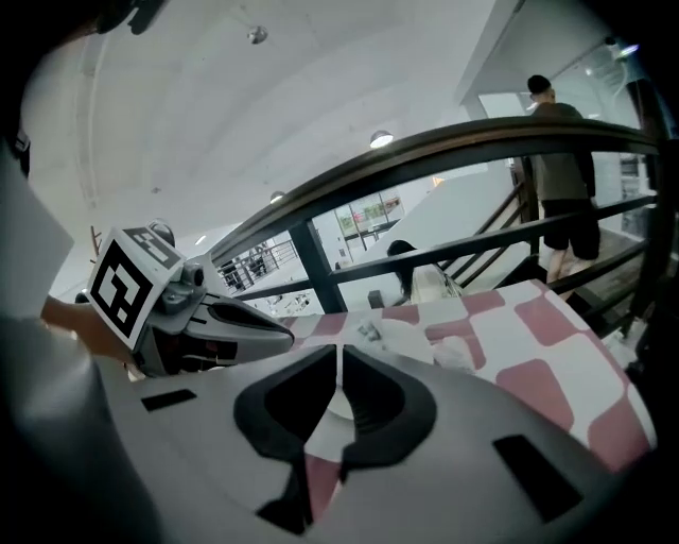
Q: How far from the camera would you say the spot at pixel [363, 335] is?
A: 23.2 cm
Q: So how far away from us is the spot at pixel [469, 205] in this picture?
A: 132.8 cm
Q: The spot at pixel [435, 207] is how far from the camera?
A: 148.8 cm
